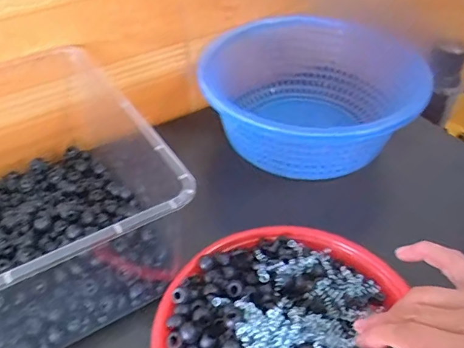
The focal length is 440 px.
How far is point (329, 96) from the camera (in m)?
0.514
